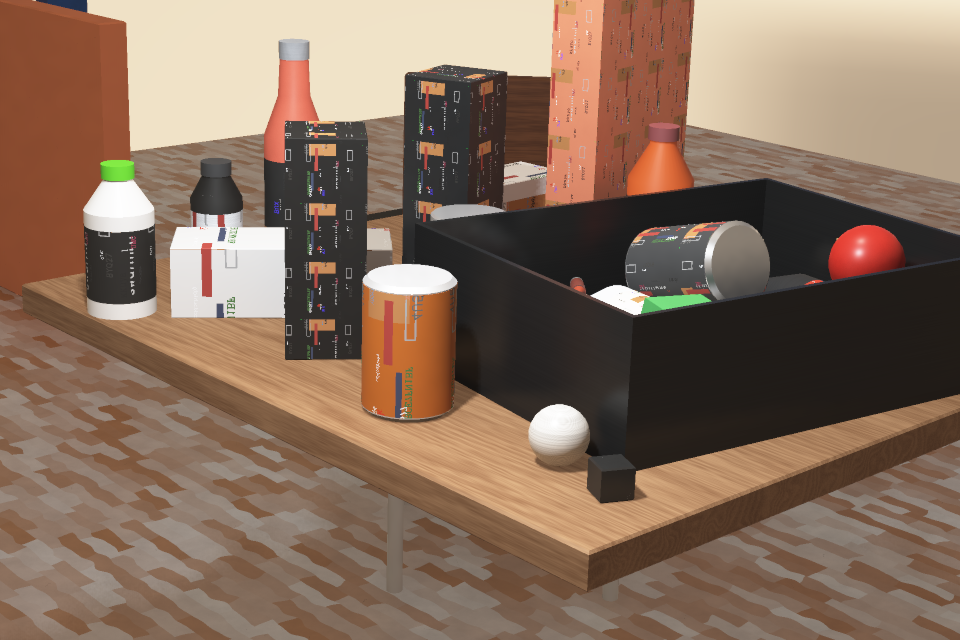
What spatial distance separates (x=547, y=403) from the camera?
1311mm

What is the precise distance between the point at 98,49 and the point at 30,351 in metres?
0.754

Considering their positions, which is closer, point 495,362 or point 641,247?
point 495,362

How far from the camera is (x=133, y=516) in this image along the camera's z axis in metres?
3.251

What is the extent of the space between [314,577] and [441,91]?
162.4 cm

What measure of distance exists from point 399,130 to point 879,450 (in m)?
5.683

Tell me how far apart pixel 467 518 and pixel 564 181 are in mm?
548

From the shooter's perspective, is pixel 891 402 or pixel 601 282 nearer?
pixel 891 402

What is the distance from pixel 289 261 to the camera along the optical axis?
1433 millimetres

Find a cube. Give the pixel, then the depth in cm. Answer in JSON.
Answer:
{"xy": [611, 478], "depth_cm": 118.4}

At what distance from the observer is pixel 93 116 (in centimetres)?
410.8

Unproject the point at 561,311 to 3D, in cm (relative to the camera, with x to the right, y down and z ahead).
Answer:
(6.1, -0.6, 127.8)

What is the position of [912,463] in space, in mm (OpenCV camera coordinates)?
(925, 307, 3632)

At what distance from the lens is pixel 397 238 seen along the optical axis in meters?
1.858

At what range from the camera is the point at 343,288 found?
4.741 feet

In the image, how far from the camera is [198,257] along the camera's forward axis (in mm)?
1546

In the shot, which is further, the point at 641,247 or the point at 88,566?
the point at 88,566

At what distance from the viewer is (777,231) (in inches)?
64.76

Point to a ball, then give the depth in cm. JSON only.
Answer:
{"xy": [559, 435], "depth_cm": 122.6}
